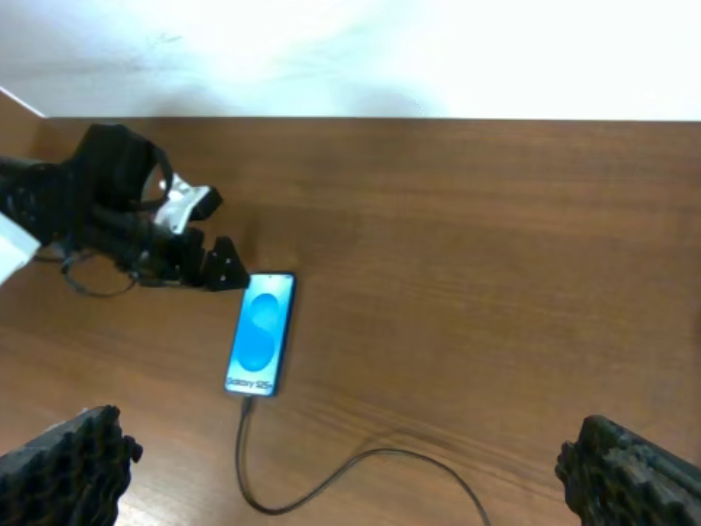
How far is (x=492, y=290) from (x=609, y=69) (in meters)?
0.258

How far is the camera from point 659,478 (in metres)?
0.069

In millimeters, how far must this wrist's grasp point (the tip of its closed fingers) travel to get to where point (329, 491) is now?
477

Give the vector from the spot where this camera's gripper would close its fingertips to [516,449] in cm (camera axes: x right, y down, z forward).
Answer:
(16.4, 15.0, 37.4)

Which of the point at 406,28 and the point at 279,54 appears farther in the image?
the point at 279,54

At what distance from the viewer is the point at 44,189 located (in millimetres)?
404

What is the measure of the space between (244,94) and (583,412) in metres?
0.609

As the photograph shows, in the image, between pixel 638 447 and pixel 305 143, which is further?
pixel 305 143

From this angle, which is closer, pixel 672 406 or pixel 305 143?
pixel 672 406

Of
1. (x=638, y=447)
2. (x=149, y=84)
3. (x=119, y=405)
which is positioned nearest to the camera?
(x=638, y=447)

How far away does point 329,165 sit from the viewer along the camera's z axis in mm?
678

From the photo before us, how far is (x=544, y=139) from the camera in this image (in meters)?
0.575

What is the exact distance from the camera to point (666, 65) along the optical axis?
1.500ft

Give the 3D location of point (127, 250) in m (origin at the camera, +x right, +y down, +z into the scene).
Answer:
(-0.231, -0.013, 0.490)

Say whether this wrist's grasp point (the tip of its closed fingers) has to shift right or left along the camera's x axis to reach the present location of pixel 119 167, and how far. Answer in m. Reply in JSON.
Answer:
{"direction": "left", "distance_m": 0.231}

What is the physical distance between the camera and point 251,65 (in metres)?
0.640

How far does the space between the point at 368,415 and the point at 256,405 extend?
0.483 feet

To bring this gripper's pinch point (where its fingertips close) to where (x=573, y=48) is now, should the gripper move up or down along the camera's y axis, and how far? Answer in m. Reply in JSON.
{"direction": "up", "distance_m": 0.249}

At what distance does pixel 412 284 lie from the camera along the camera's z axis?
56.9 cm

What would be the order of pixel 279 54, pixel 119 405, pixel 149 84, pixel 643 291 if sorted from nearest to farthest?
pixel 643 291, pixel 279 54, pixel 119 405, pixel 149 84

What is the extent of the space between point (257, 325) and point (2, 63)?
68.5 centimetres

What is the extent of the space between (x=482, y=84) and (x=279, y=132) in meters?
0.322

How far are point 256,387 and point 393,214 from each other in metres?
0.278

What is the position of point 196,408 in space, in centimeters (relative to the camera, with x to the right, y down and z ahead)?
(-20.1, 18.9, 61.6)

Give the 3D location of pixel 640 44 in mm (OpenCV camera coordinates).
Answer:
(275, -207, 444)

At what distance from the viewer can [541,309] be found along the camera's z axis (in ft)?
1.664

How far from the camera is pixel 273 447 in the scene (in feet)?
1.836
